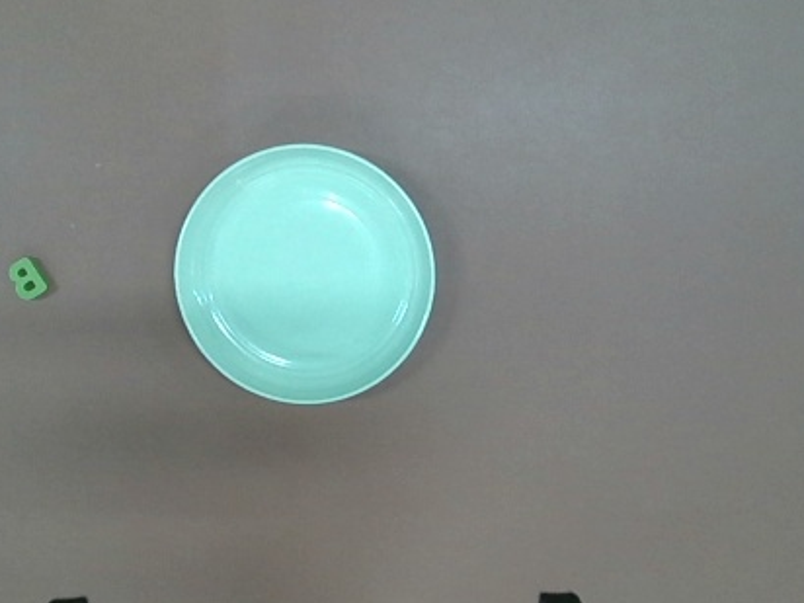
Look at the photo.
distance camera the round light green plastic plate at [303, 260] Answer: 23.4 inches.
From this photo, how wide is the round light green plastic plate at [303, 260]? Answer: 7.8 inches.
